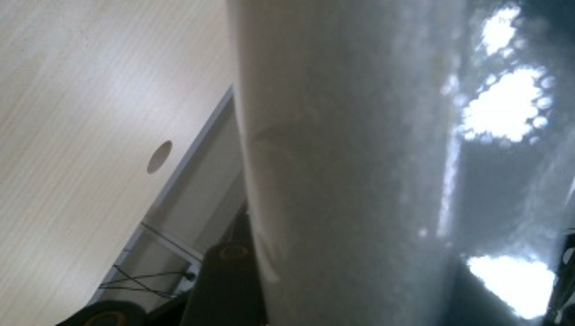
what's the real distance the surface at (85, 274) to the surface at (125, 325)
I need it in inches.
15.8 in
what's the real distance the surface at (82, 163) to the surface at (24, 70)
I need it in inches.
4.2 in
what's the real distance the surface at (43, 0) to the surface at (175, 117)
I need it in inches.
8.5 in
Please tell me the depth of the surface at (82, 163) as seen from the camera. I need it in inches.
11.1 in
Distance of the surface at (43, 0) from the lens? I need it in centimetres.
17.8 cm
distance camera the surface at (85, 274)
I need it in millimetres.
399 mm
